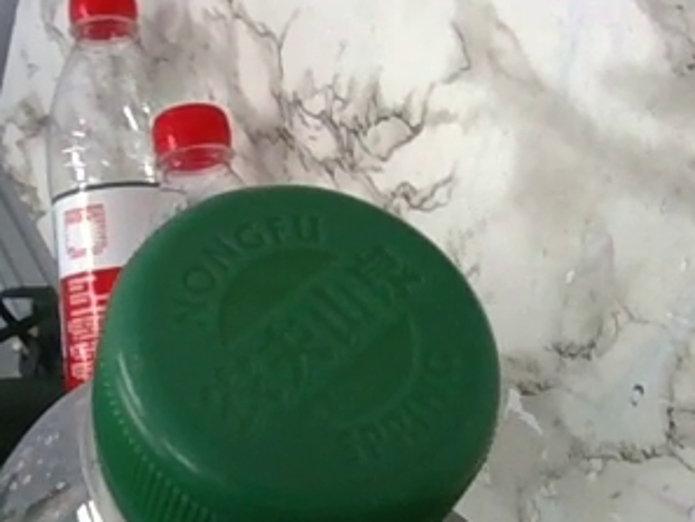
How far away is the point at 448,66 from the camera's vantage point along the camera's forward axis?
13.78 inches

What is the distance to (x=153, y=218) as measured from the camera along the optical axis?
0.446 meters

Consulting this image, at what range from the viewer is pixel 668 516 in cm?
27.7

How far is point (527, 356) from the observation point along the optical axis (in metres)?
0.318

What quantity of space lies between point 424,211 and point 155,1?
23.0cm

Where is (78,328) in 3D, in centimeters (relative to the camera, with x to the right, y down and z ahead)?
(-12.0, 3.0, 44.2)

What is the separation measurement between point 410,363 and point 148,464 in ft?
0.080

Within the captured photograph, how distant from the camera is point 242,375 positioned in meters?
0.086

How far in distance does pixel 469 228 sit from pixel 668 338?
82 mm

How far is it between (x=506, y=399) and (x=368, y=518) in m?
0.246

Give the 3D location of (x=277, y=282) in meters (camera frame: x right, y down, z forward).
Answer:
(-0.007, 0.002, 0.092)

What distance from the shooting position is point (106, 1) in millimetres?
478

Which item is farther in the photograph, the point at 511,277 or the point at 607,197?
the point at 511,277

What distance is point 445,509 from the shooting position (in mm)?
88

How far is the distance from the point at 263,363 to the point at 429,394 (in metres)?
0.015

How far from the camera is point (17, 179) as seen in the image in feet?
2.205

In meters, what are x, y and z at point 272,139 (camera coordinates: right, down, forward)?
(-0.032, -0.049, 0.430)

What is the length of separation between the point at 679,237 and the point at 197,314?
0.704 feet

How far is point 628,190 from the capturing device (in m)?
0.292
